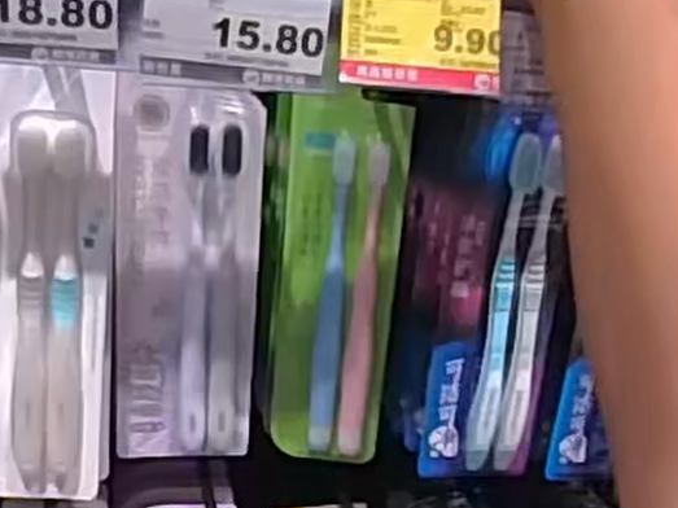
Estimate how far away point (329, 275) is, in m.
0.56
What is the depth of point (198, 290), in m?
0.53
